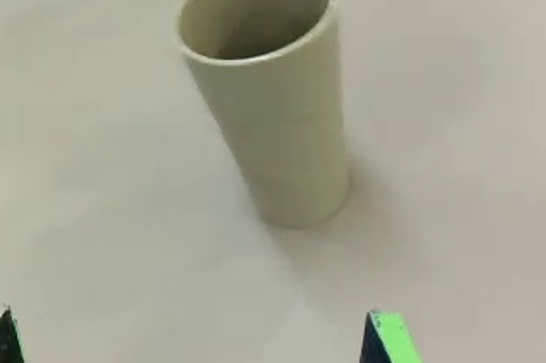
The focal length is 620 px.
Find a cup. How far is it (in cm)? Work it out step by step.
Location: (271, 112)
Endpoints: (215, 117), (340, 75)
Span in pixels = √((340 - 215)² + (117 - 75)²) = 132 px
True span ≈ 7.0 cm
Distance = focal length × true span / span in pixels = 620 × 7.0 / 132 = 32.9 cm
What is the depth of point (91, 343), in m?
0.390
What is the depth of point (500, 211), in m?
0.362
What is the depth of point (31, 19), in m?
0.670
